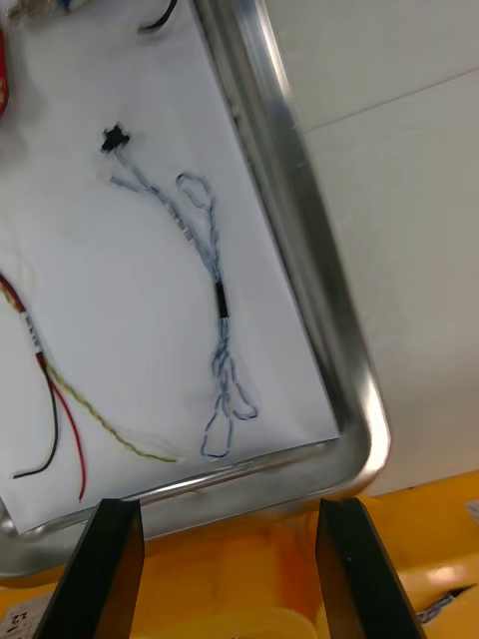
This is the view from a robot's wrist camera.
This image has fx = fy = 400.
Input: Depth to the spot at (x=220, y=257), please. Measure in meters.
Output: about 0.205 meters
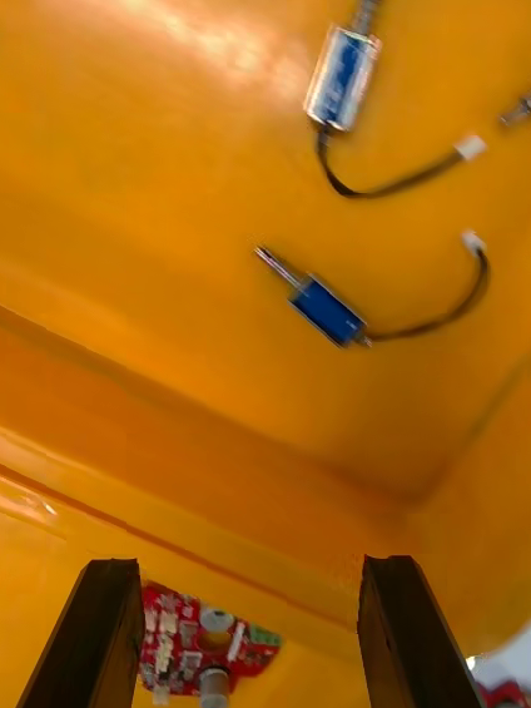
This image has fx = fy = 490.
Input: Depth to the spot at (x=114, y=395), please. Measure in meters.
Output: about 0.206 meters
